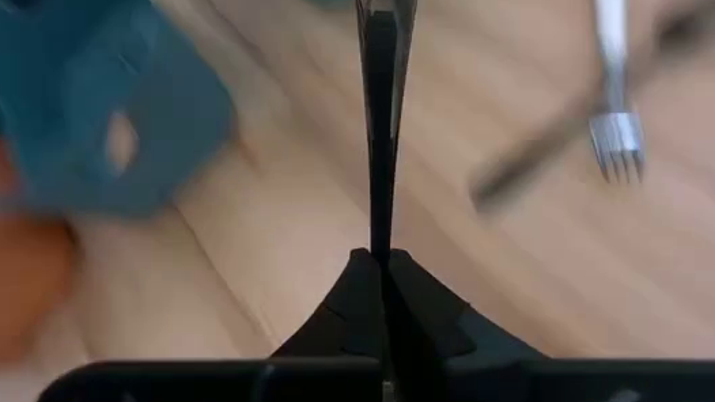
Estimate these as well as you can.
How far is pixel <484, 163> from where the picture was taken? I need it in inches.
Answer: Around 11.2in.
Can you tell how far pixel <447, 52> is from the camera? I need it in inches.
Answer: About 12.5in.
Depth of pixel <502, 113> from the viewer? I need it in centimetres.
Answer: Around 29.0cm.
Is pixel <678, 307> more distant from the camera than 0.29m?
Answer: no
